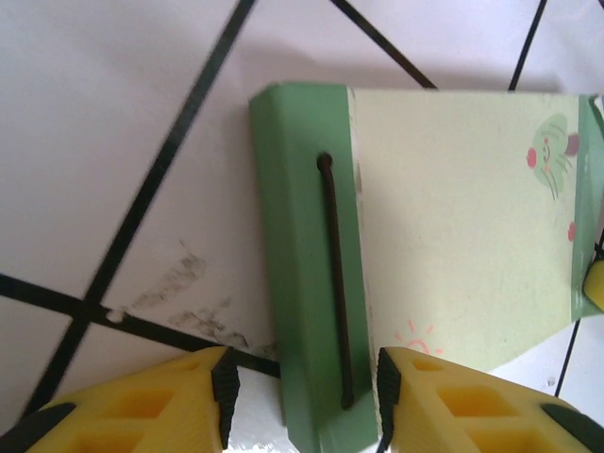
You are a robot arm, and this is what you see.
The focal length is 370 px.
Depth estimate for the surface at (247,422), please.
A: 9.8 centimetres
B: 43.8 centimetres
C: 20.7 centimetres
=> A
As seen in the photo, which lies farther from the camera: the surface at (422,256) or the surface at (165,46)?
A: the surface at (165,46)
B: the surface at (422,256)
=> B
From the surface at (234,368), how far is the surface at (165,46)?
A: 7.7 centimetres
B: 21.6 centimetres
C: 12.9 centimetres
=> A
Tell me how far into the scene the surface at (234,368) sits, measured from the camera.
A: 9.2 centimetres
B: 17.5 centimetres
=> A
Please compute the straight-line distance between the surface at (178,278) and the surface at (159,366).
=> 2.0 centimetres
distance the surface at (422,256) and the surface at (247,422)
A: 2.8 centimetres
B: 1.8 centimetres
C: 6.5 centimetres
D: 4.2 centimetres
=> C
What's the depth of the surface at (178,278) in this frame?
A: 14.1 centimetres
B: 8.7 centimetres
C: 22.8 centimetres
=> B
